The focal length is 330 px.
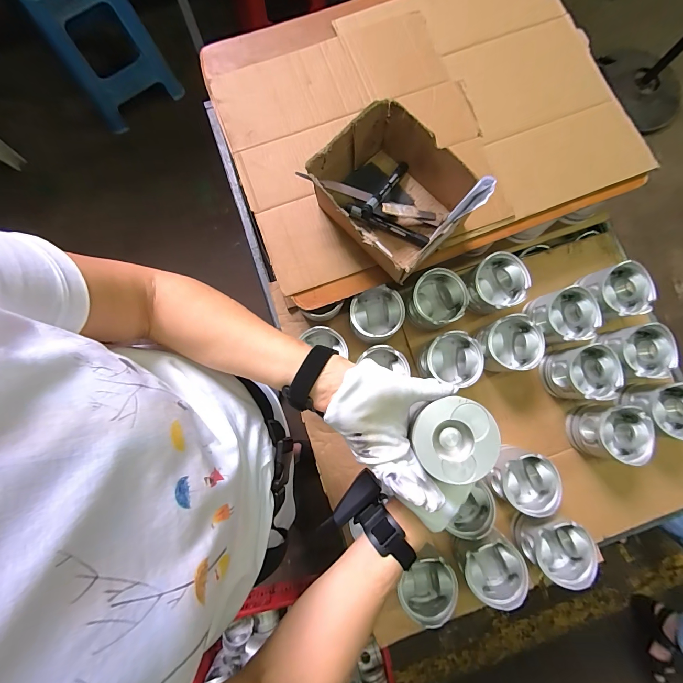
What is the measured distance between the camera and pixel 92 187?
147.2cm

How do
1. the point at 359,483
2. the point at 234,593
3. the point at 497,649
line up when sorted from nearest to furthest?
1. the point at 234,593
2. the point at 359,483
3. the point at 497,649

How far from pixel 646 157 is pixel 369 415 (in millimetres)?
675

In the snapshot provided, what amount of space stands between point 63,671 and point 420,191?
0.62 metres

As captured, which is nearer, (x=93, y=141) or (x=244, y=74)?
(x=244, y=74)

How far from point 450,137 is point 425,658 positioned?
155.6 cm

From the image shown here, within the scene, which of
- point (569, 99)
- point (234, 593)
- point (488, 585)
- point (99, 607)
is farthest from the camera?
point (569, 99)

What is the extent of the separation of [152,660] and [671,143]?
2362mm

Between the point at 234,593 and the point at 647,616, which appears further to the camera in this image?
the point at 647,616

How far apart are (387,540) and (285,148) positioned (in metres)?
0.61

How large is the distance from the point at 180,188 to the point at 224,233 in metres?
0.30

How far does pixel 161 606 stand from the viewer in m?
0.18

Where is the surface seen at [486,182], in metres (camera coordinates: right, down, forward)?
(0.176, -0.193, 0.404)

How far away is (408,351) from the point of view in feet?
2.06

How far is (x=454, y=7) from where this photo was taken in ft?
2.02

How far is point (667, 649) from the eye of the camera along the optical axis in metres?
1.09

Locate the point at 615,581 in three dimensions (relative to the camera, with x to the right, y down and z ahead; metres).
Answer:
(1.005, 0.878, 1.222)

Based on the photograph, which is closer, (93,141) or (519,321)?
(519,321)

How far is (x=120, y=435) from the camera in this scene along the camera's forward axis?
19.5cm

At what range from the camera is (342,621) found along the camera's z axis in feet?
1.07

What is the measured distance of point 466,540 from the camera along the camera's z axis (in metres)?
0.51

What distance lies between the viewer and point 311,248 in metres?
0.55

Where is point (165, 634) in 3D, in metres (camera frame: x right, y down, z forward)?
(-0.095, 0.158, 0.180)
